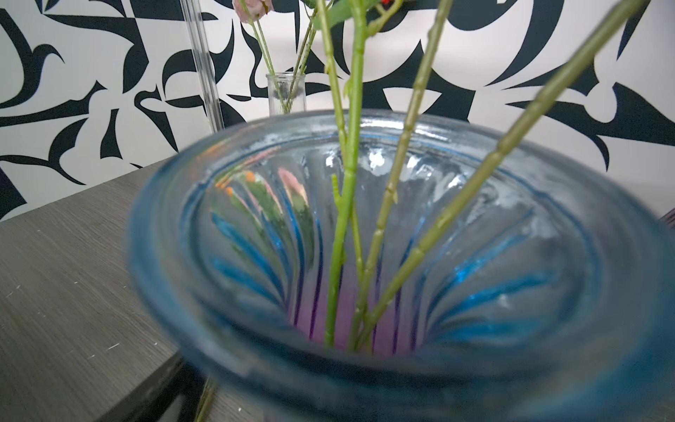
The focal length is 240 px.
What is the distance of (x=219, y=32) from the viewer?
0.65 meters

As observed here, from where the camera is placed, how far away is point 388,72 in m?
0.50

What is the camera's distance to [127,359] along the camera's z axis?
0.23 metres

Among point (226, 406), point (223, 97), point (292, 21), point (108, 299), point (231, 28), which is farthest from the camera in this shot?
point (223, 97)

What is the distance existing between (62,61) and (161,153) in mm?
251

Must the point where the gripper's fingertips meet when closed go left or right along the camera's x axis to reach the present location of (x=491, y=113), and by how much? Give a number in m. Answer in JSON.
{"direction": "right", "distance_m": 0.319}

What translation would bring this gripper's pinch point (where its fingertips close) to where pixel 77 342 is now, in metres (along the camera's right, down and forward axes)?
(-0.259, 0.077, 0.155)

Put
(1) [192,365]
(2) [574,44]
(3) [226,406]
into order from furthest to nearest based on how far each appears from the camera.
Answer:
1. (2) [574,44]
2. (3) [226,406]
3. (1) [192,365]

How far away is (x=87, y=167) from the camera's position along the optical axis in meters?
0.55

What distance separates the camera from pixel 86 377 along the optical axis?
22.3 centimetres

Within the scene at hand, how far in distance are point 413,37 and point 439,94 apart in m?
0.11

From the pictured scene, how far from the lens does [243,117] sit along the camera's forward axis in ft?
2.45

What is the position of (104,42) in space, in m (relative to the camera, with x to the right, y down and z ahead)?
(-0.481, -0.355, 0.518)

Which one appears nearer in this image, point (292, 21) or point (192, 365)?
point (192, 365)

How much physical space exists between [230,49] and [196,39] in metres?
0.10

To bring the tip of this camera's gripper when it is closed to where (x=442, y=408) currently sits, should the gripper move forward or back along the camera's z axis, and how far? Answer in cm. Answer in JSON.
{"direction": "back", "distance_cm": 4.4}

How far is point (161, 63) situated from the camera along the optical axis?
2.048 ft

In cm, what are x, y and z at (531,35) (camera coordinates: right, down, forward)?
(33.5, -27.0, 37.9)

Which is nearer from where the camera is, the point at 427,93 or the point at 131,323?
the point at 131,323

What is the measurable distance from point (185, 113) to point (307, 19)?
1.440 ft

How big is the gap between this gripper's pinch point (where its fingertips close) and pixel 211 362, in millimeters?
45

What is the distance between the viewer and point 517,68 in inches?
15.85

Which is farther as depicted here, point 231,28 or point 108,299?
point 231,28

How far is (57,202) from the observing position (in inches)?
18.37

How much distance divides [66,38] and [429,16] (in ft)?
2.31

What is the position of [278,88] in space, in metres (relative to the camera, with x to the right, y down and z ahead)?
(-0.078, -0.206, 0.412)

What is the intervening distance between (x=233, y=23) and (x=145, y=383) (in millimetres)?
778
